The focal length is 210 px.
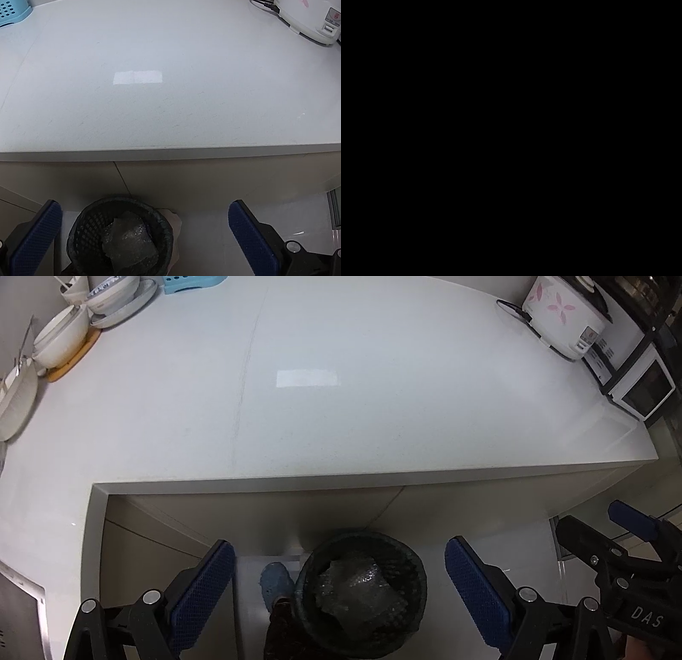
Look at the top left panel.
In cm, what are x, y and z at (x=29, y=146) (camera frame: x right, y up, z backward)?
(-20.3, -1.0, -25.1)

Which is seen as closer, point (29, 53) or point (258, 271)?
point (258, 271)

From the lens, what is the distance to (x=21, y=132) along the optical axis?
26.0cm

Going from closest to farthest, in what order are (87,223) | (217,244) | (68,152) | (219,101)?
(68,152) < (219,101) < (87,223) < (217,244)

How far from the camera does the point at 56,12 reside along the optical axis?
0.446 m

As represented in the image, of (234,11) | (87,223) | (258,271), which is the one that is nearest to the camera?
(258,271)

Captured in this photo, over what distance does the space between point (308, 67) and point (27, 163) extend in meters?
0.633

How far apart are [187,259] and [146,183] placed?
670 millimetres

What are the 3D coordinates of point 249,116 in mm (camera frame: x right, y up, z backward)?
(120, 33, -295)

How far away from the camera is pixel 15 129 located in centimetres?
26.2

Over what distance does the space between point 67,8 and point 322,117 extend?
26.77 inches

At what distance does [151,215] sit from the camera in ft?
1.745

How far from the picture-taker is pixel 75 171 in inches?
14.97

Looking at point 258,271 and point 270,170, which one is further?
point 270,170

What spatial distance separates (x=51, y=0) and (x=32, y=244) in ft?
2.416

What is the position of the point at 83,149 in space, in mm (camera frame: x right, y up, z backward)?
(-113, -15, -254)

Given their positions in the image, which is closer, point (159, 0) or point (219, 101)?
point (219, 101)

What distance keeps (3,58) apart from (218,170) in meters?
0.559

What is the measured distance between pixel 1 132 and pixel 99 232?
1.678ft

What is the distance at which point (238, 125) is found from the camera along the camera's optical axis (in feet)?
0.936

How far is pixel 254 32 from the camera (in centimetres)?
41.8

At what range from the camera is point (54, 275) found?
75.3cm

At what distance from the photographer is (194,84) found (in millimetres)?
317
